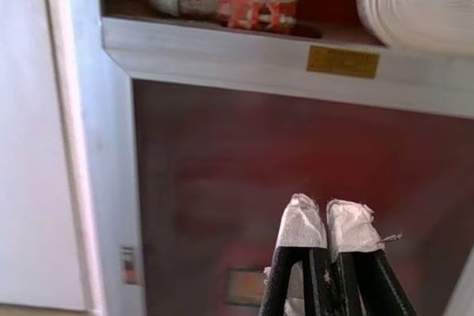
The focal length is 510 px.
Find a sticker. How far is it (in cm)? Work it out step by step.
Position in the image: (332, 61)
Opposite edges: (309, 57), (376, 66)
Size in pixels = sqrt((376 - 309)^2 + (66 - 57)^2) = 68 px
Actual size: about 8.7 cm
Depth = focal length * actual size / size in pixels = 510 * 8.7 / 68 = 65.2 cm
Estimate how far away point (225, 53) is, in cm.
64.9
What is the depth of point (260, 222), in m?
0.81
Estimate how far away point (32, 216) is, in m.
1.10
